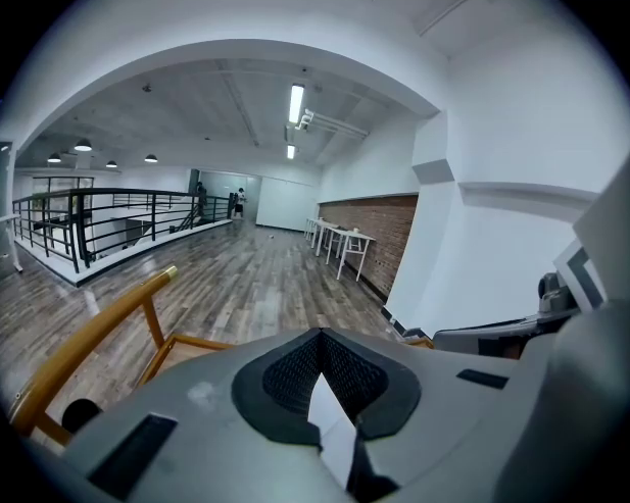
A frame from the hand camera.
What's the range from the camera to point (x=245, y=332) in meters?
1.08 m
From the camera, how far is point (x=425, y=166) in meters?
1.13 m
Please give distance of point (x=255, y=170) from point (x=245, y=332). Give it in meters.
5.68 m
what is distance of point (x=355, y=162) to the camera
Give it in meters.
3.08 m
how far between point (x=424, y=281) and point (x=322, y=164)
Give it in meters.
5.73 m
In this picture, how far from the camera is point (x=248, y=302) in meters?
1.45 m
